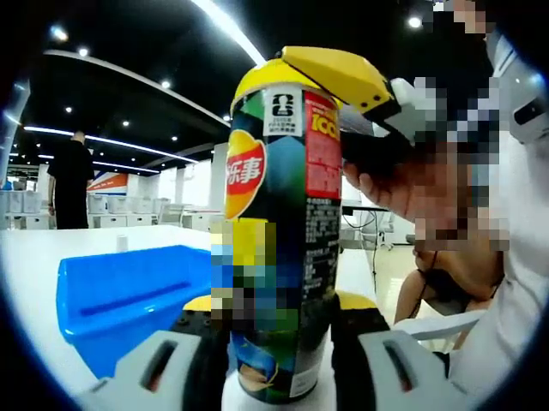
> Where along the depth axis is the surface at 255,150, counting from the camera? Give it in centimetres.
7.3 cm
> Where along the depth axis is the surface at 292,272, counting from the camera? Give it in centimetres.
7.0 cm
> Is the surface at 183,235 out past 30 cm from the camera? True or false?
true
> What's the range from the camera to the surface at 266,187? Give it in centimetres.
7.1 cm
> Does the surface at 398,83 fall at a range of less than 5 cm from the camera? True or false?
false
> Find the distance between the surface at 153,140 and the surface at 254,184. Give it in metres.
5.413 m
